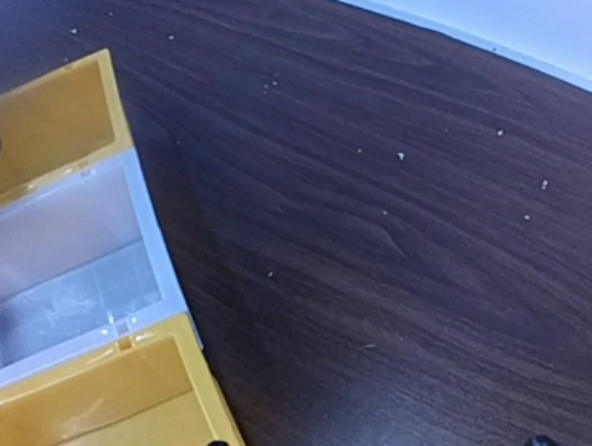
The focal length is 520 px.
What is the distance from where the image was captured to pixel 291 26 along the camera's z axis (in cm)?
49.7

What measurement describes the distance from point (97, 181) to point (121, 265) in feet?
0.236

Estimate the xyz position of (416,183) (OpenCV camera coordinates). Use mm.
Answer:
(89, -29, 374)

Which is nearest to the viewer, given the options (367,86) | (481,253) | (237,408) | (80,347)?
(80,347)

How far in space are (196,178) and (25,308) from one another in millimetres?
166

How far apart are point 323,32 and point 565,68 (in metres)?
0.242

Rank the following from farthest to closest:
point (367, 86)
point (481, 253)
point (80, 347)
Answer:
point (367, 86) → point (481, 253) → point (80, 347)

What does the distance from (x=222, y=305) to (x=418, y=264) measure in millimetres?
132

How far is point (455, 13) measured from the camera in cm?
47.8

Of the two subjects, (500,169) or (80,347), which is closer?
(80,347)

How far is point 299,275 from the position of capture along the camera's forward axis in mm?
343

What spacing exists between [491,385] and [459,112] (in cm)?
22.8

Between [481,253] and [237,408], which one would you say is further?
[481,253]

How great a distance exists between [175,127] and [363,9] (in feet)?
0.761

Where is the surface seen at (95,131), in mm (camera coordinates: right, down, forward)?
(-162, -70, 392)

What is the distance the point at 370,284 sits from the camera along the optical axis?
333mm

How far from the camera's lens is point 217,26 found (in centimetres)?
51.1

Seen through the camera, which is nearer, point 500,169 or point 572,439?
point 572,439

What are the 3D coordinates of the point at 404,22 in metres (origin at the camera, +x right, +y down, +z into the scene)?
(0.106, -0.201, 0.486)

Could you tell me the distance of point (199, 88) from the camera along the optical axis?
459 millimetres

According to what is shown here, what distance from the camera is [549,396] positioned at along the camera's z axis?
27.6cm

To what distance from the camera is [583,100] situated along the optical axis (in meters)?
0.405

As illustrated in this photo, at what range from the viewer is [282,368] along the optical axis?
31.0 cm
